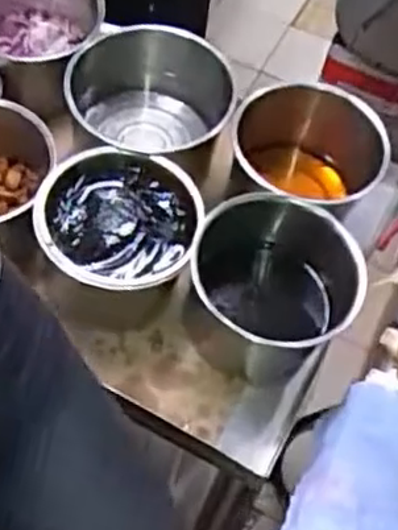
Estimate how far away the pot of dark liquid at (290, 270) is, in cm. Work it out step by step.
Edges: (190, 271), (367, 271)
True size ≈ 17.4 cm
Size in pixels = 367 - 190 = 177 px
Focal length ≈ 820 px
Distance from the camera = focal length * true size / size in pixels = 820 * 17.4 / 177 = 80.6 cm
